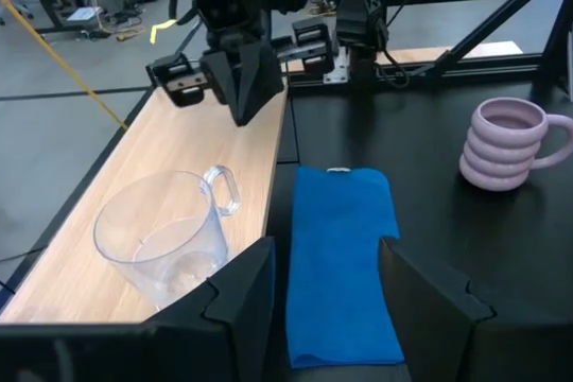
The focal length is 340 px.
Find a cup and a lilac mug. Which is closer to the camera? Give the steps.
Cup: at (158, 233), depth ≈ 22.9 cm
Lilac mug: at (519, 118), depth ≈ 45.4 cm
Compare the depths: 22.9 < 45.4
Closer: cup
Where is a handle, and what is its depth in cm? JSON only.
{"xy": [559, 121], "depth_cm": 42.9}
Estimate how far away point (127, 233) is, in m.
0.217
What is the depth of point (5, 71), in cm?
329.0
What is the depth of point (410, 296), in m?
0.082
